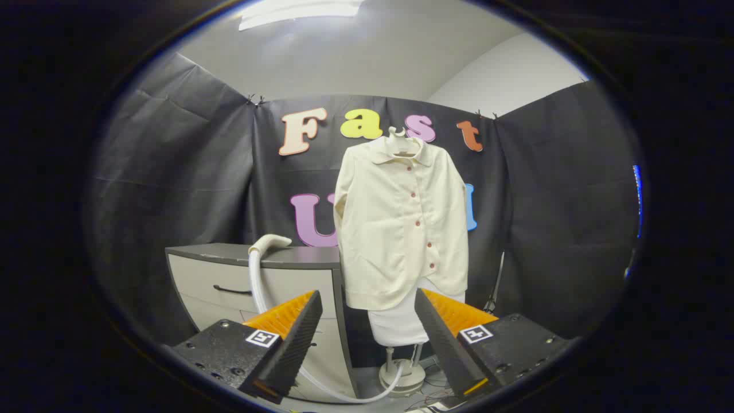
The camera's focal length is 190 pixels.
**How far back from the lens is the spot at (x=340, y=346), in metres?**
0.381

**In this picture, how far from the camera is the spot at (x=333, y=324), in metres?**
0.374

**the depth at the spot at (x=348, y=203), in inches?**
22.3

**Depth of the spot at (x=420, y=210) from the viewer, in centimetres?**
57.7

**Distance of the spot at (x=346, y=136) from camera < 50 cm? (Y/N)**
N

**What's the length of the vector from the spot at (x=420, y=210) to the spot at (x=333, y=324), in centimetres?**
44.9

